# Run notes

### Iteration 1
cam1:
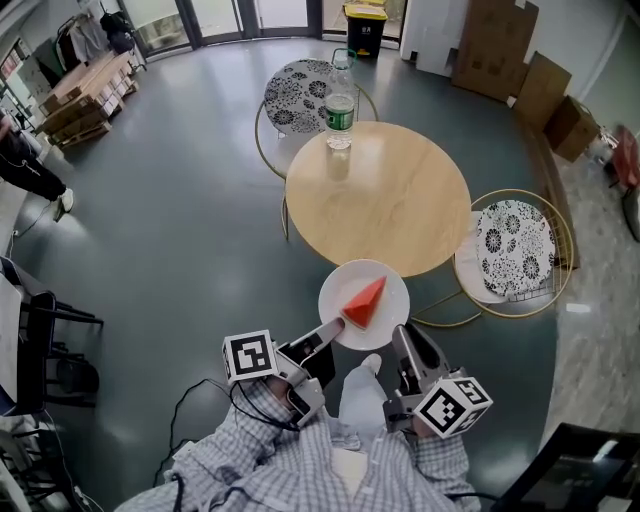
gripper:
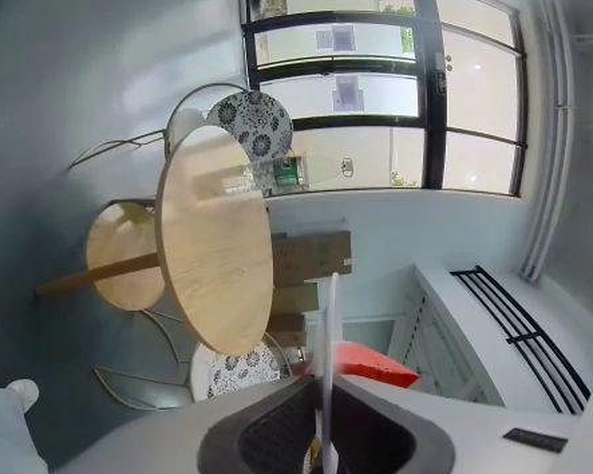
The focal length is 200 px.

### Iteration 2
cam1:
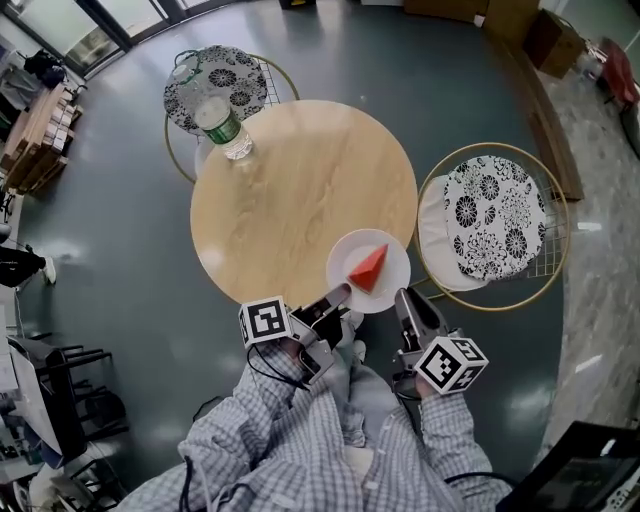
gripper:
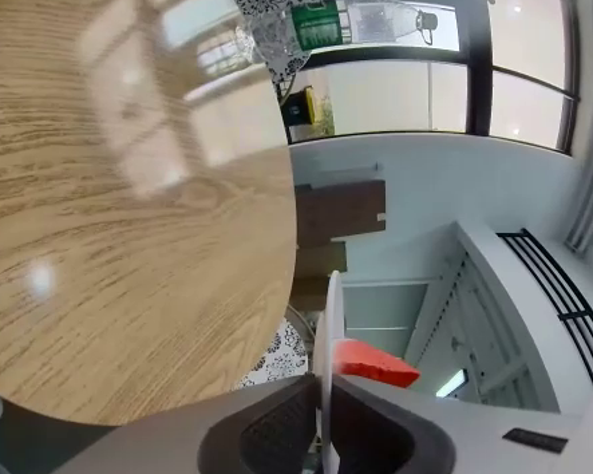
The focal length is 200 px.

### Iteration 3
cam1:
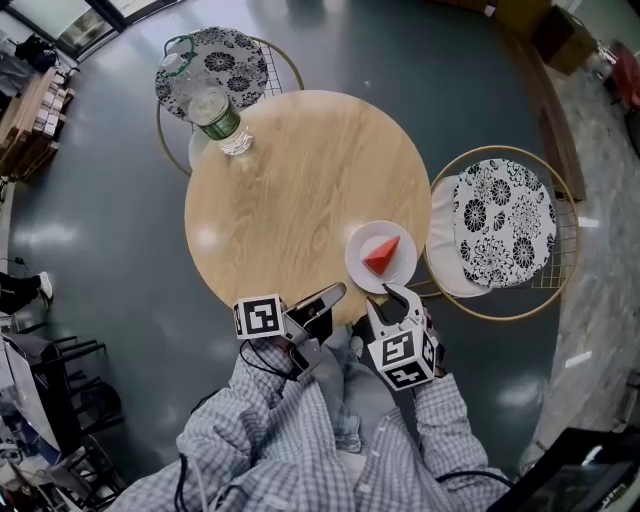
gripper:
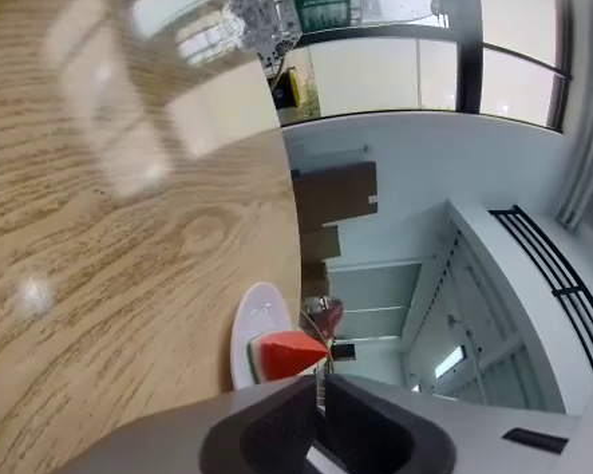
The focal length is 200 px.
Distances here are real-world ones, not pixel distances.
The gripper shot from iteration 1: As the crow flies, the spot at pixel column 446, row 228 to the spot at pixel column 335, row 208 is 1.69 metres.
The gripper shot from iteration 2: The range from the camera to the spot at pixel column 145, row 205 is 0.12 metres.
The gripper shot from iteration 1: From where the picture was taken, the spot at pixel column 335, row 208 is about 2.70 metres away.
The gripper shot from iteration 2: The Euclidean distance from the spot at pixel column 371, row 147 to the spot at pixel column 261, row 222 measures 2.29 metres.
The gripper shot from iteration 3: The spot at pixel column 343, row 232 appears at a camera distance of 2.82 metres.
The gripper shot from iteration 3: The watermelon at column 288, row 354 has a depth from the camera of 0.15 metres.
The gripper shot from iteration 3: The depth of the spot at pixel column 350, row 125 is 2.07 metres.
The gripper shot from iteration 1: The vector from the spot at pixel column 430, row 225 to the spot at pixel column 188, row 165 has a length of 3.05 metres.
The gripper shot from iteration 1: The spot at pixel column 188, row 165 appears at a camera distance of 0.33 metres.
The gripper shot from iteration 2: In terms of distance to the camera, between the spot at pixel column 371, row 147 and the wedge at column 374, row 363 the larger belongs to the spot at pixel column 371, row 147.
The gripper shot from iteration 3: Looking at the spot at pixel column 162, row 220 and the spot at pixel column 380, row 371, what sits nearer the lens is the spot at pixel column 162, row 220.
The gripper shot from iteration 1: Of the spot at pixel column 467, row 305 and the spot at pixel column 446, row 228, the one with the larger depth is the spot at pixel column 446, row 228.
